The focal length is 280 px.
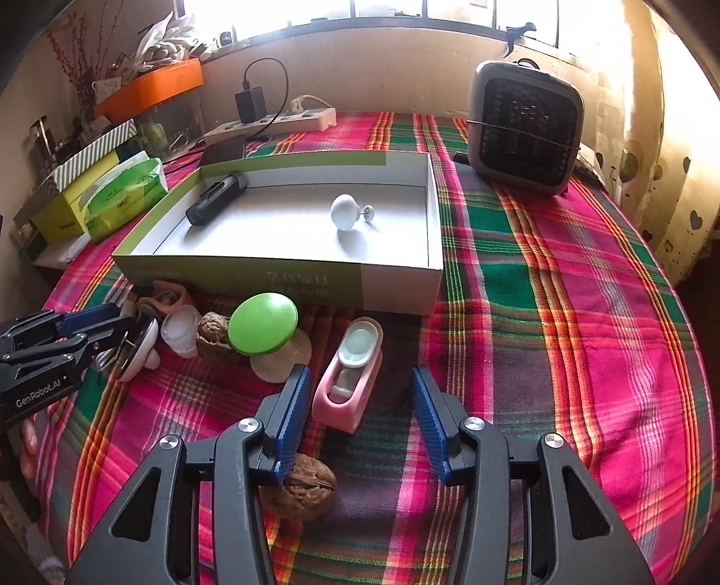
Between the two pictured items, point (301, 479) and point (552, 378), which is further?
point (552, 378)

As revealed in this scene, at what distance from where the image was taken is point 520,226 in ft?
0.643

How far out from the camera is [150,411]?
0.380 ft

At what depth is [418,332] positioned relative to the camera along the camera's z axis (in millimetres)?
141

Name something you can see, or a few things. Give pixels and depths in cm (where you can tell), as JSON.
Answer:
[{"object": "shallow white-and-green box", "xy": [396, 288], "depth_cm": 13.3}, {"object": "green knob", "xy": [263, 323], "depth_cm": 11.5}, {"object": "white knob", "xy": [345, 212], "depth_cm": 18.1}, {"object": "small clear tub", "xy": [180, 329]}, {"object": "walnut", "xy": [215, 333], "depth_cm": 11.9}, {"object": "pink case", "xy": [349, 383], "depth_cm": 11.0}]

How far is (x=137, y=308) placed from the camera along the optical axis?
0.150 metres

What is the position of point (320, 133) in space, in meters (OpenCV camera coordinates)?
(-0.059, -0.261, 0.371)

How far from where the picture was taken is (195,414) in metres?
0.117

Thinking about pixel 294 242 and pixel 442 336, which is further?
pixel 294 242

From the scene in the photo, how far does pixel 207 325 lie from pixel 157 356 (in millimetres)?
54

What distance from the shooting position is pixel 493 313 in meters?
0.144

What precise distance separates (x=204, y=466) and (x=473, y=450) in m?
0.080

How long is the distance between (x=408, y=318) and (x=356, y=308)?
2.9 cm

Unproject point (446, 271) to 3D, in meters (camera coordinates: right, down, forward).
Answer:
(0.056, -0.019, 0.168)

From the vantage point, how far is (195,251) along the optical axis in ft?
0.649

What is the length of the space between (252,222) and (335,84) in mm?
451

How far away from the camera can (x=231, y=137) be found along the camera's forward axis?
0.405 m

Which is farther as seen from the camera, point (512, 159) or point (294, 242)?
point (512, 159)
